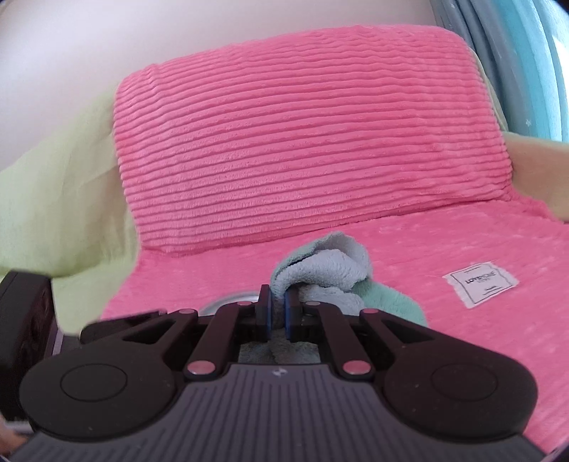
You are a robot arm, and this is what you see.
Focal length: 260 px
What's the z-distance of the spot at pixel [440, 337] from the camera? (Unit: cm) 6.8 cm
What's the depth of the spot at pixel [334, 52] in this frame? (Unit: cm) 39.9 cm
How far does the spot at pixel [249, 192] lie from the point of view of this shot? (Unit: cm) 46.5 cm
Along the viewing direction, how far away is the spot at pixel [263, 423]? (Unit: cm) 4.4 cm
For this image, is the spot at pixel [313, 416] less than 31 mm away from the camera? no
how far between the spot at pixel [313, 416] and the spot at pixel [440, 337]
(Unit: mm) 48 mm
